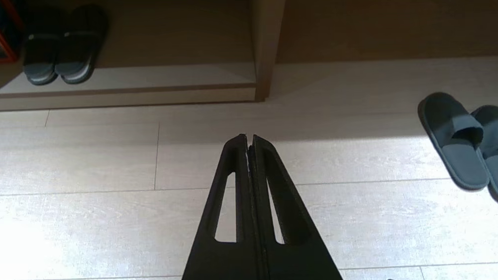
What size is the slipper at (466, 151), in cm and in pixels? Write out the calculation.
True size ≈ 26.0 cm
Opposite edges: (434, 93), (485, 186)
Size in pixels = √((485 - 434)² + (186 - 93)²) = 106 px
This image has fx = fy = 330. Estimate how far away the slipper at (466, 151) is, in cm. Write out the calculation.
Depth = focal length × true size / size in pixels = 330 × 26.0 / 106 = 80.9 cm
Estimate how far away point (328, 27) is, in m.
1.014
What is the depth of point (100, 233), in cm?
72.3
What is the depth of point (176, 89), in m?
0.832
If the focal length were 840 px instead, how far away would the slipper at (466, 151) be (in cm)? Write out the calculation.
Depth = focal length × true size / size in pixels = 840 × 26.0 / 106 = 206.0 cm
